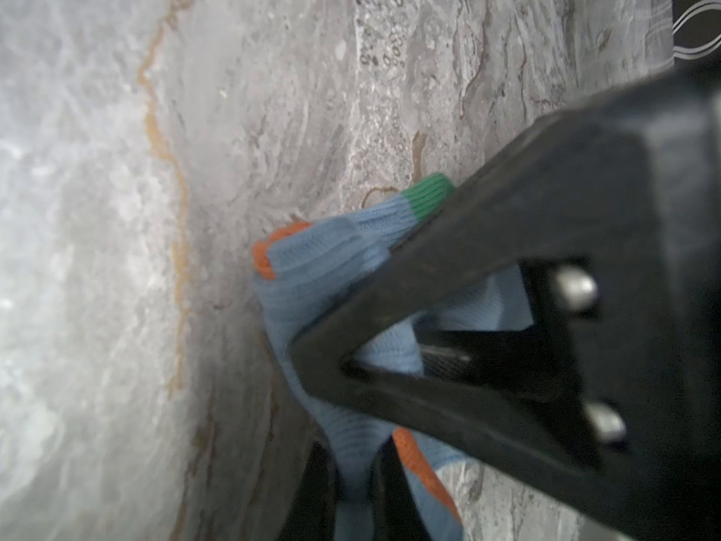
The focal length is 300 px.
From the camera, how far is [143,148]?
72 mm

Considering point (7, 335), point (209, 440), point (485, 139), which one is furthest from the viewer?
point (485, 139)

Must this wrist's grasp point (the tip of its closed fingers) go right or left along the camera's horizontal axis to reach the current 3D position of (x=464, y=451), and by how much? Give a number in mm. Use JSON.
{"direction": "right", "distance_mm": 26}

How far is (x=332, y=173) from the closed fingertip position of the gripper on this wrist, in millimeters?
80

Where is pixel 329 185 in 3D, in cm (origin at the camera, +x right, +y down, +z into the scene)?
(-1.1, -2.7, 10.3)

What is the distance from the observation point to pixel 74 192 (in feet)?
0.21

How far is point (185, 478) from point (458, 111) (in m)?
0.17

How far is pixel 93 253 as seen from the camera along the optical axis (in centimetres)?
6.6

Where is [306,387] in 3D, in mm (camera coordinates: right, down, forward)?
(-15, 29, 82)

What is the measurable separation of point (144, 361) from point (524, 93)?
8.75 inches

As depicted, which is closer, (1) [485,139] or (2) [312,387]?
(2) [312,387]

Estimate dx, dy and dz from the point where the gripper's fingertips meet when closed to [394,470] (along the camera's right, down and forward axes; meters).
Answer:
(0.012, -0.005, -0.023)

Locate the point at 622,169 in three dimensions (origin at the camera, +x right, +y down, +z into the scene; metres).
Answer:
(0.027, -0.010, 0.033)

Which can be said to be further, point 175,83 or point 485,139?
point 485,139

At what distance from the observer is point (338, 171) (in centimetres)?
10.5

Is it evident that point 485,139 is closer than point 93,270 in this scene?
No

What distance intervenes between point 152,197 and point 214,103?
0.03 meters

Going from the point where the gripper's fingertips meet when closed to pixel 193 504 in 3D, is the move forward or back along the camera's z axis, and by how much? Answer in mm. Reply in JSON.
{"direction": "back", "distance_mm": 17}

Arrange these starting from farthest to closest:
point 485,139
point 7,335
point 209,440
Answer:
point 485,139, point 209,440, point 7,335

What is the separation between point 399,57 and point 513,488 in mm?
211

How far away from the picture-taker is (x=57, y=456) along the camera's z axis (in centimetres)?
6.3

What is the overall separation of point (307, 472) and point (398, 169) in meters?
0.10

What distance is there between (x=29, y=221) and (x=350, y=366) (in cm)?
7.4

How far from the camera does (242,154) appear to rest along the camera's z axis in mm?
85

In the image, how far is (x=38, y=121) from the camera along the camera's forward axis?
0.06 m

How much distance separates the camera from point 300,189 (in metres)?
0.10

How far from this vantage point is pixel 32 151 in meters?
0.06
